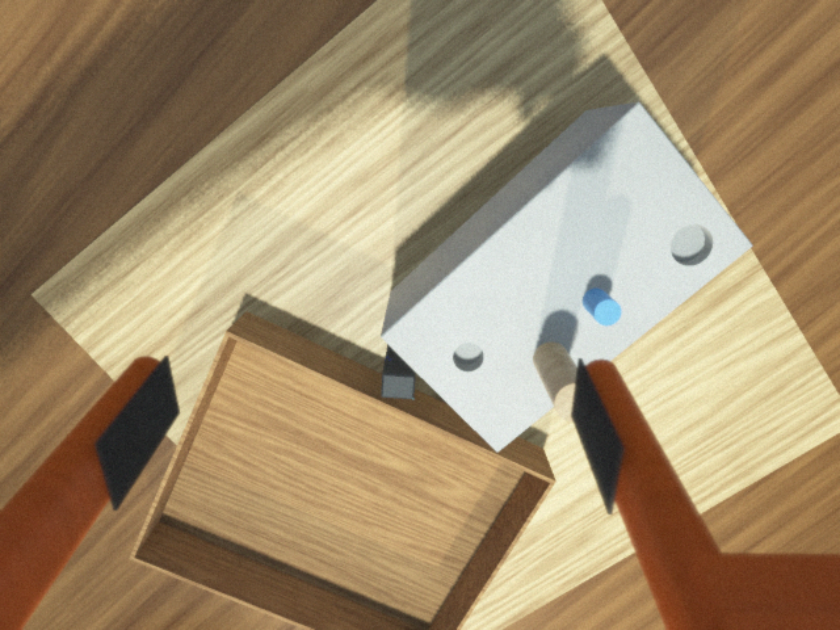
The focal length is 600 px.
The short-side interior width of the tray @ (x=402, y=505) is 0.134 meters.
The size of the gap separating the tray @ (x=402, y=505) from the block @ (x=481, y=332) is 0.018 meters.
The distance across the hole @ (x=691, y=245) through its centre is 0.015 meters.
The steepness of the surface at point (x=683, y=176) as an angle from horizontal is 0 deg.
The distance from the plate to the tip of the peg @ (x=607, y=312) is 0.017 meters.
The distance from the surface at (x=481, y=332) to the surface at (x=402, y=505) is 0.145 meters.
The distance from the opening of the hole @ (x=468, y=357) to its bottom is 0.008 meters.
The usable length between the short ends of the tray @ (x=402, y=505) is 0.168 meters.
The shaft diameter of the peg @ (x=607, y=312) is 0.010 meters.
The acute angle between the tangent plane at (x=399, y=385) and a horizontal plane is 0 deg.
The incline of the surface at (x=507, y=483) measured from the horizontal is 0 deg.
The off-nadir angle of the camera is 17 deg.
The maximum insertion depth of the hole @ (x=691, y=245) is 0.007 meters.
